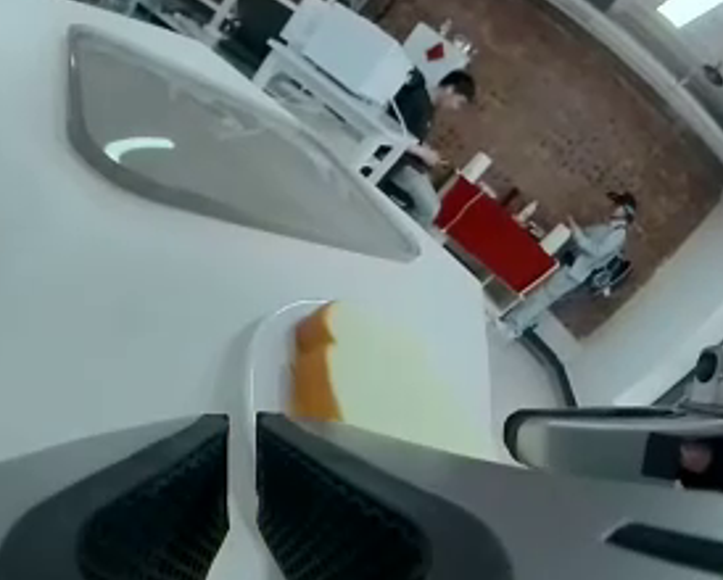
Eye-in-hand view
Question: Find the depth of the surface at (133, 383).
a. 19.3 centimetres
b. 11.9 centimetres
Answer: b

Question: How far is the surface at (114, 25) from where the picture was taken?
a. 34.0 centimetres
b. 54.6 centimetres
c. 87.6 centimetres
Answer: a

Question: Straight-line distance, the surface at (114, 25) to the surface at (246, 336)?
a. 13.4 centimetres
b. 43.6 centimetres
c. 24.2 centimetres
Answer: b

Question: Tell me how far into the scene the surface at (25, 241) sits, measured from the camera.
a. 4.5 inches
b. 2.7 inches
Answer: a

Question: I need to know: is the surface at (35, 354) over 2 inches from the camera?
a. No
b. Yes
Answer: b

